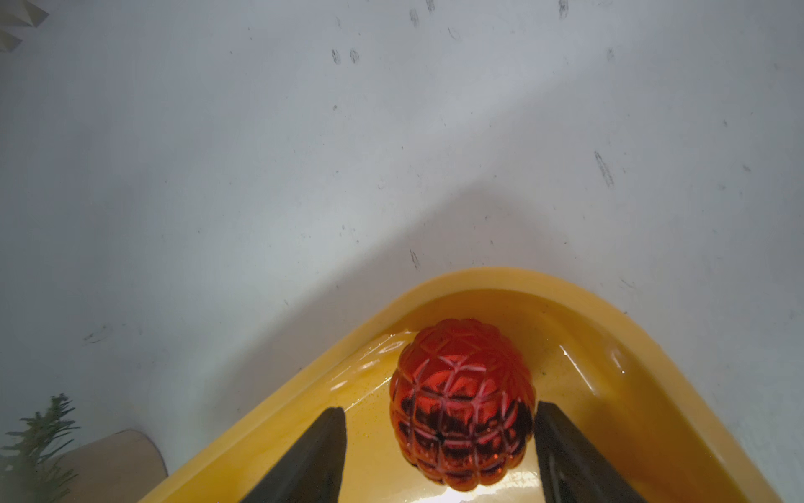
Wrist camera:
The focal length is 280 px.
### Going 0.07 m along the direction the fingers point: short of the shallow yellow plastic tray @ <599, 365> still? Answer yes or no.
no

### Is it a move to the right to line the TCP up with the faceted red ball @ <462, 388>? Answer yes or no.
yes

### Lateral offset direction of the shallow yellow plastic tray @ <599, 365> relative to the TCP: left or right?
That's right.

